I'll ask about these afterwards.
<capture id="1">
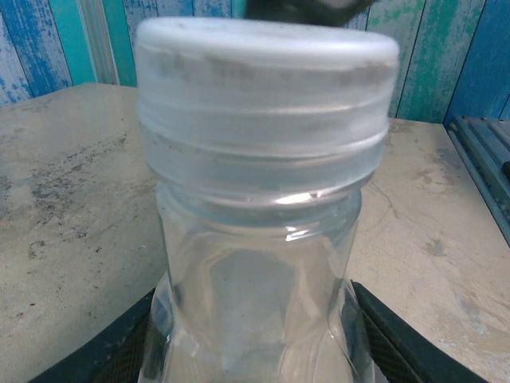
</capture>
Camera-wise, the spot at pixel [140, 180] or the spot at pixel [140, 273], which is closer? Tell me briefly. The spot at pixel [140, 273], by the look of it.
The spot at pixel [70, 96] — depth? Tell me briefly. Somewhere near 58.2 cm.
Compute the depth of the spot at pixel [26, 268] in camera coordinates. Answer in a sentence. That's 21.9 cm.
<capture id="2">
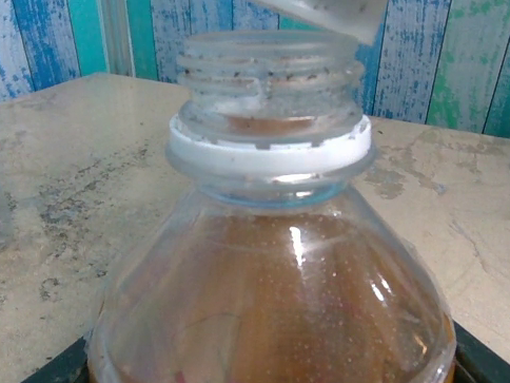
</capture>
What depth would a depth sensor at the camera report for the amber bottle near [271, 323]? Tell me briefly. 7.6 cm from the camera.
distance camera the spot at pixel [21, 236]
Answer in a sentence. The depth is 31.9 cm.
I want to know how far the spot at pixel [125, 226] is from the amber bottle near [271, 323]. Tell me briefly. Roughly 27.7 cm in a straight line.
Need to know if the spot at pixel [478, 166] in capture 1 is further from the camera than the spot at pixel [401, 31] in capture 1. No
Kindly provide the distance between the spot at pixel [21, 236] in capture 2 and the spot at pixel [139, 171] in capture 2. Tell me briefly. roughly 12.6 cm
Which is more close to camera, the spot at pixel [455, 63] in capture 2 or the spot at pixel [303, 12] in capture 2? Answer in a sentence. The spot at pixel [303, 12] in capture 2 is closer to the camera.
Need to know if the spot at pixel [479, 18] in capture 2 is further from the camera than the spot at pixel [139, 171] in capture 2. Yes
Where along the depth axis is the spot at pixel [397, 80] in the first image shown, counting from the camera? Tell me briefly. Roughly 54.5 cm.
